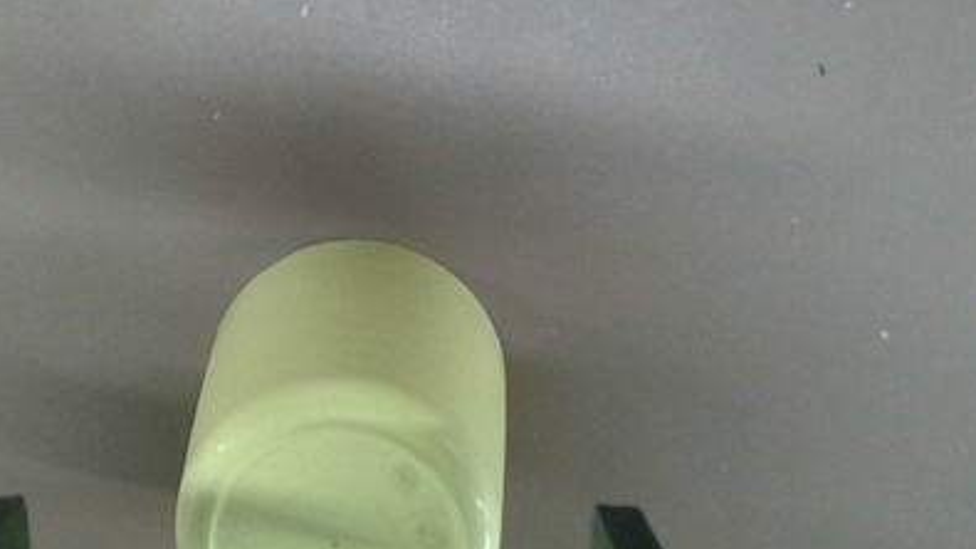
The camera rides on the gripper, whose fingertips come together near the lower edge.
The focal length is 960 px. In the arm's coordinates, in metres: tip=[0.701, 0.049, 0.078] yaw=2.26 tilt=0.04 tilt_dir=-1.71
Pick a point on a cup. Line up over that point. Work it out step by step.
Cup: pixel (344, 461)
Where the gripper would land: (318, 527)
Error right in the image ≈ 0.005 m
Error up in the image ≈ 0.013 m
Image right, in the arm's axes = (cos(yaw), sin(yaw)) = (cos(2.26), sin(2.26)) = (-0.636, 0.772)
Image up, in the arm's axes = (-sin(yaw), cos(yaw)) = (-0.772, -0.636)
Move = error right · image right + error up · image up = 0.005 · (-0.636, 0.772) + 0.013 · (-0.772, -0.636) = (-0.013, -0.004) m
New position = tip + move = (0.701, 0.049) + (-0.013, -0.004) = (0.688, 0.045) m
Distance to move = √((-0.013)² + (-0.004)²) = 0.014 m
Lined up before moving (within 0.02 m)? 0.014 < 0.02, so yes
